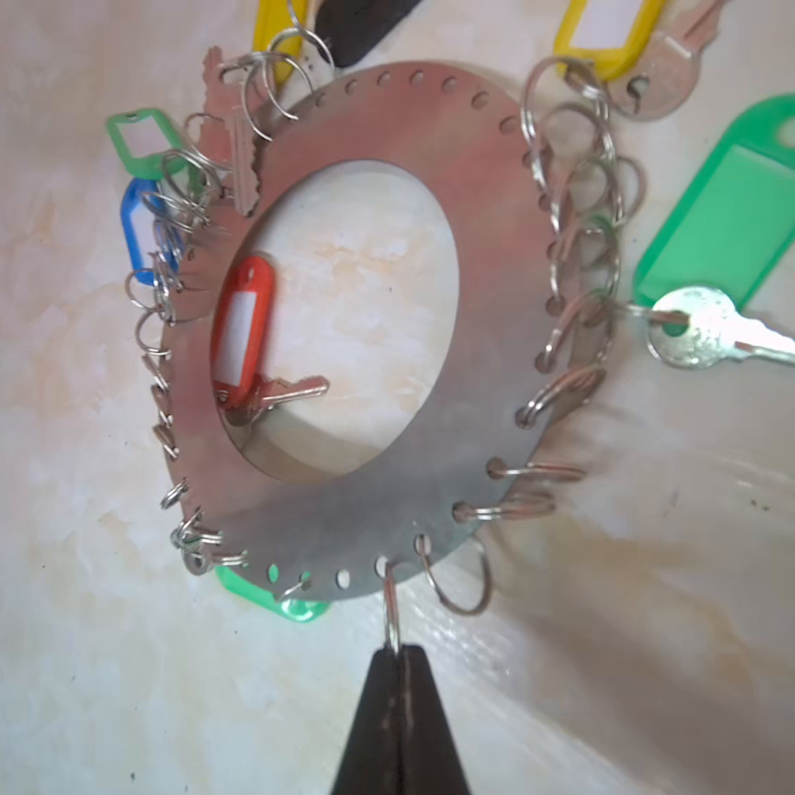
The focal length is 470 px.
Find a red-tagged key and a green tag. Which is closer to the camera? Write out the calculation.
Red-tagged key: pixel (246, 297), depth: about 15.7 cm
Green tag: pixel (777, 163), depth: about 9.6 cm
Depths: 9.6 < 15.7
Closer: green tag
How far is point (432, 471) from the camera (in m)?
0.112
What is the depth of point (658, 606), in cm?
10.4
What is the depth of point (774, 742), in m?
0.094
